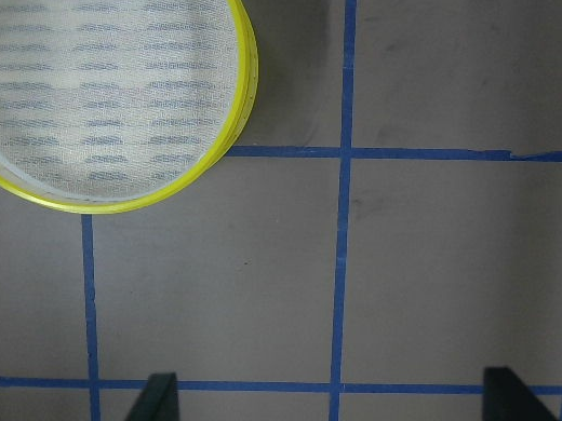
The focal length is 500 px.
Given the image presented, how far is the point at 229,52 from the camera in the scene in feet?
1.168

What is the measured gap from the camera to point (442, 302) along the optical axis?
0.490 meters

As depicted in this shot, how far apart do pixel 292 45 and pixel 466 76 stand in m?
0.160

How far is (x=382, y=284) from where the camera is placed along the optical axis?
0.487 metres

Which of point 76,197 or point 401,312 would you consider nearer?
point 76,197

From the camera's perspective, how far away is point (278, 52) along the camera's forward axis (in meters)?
0.444

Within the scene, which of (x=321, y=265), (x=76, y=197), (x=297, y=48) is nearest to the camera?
(x=76, y=197)

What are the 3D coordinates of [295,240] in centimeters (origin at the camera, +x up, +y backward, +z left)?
(-2.8, -48.0, -1.4)

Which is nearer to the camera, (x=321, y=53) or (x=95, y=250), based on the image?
(x=321, y=53)

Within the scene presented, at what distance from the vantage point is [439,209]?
0.471 m

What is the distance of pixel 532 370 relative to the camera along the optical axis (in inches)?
19.80

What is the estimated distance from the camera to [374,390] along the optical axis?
511mm

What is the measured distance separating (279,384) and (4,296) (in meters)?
0.284

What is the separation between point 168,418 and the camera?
136 millimetres

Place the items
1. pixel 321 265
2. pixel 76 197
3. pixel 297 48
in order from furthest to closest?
pixel 321 265 > pixel 297 48 > pixel 76 197

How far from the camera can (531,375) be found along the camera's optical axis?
1.653ft

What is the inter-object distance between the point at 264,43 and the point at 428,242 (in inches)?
9.50

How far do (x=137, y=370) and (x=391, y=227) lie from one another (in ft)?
0.954

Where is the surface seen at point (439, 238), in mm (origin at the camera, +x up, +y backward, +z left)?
(-26, -477, -152)

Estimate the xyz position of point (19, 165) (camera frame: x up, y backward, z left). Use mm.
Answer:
(33, -371, 192)

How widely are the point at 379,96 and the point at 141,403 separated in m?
0.378

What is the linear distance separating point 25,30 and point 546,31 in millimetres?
429
